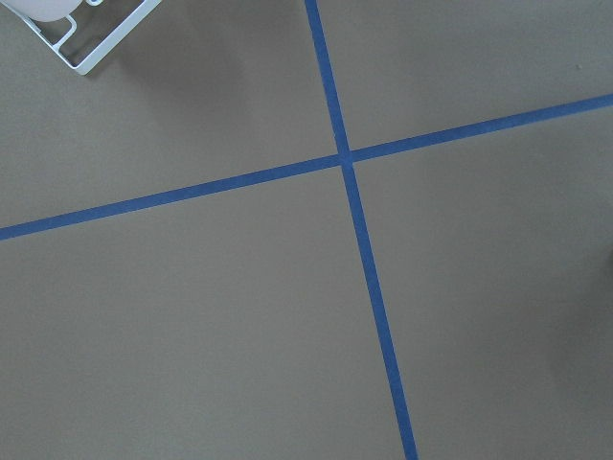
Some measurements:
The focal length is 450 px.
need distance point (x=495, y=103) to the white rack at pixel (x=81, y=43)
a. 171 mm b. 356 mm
b

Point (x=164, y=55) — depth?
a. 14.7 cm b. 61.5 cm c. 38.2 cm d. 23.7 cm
c

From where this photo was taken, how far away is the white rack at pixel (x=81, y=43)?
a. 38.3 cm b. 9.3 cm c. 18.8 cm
a

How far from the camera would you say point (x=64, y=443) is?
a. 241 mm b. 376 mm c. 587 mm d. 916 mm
b

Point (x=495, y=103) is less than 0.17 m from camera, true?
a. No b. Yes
a

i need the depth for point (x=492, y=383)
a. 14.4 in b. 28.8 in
a

